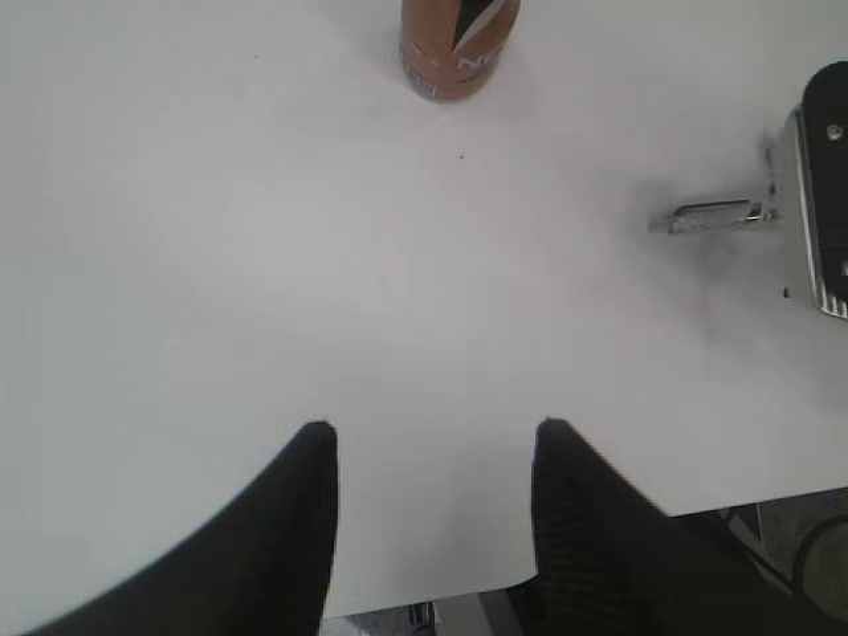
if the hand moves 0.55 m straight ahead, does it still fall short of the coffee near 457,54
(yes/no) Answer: No
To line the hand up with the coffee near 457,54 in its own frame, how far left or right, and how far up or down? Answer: Move the gripper 12 mm to the right and 68 mm up.
